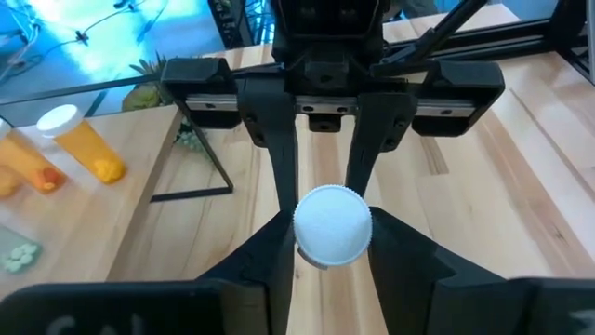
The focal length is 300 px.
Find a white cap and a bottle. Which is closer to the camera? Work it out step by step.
White cap: at (331, 215), depth: about 9.6 cm
Bottle: at (62, 125), depth: about 19.6 cm
Depths: 9.6 < 19.6
Answer: white cap
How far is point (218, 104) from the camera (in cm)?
18.4
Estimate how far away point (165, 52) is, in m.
2.528
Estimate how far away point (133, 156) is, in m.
0.256
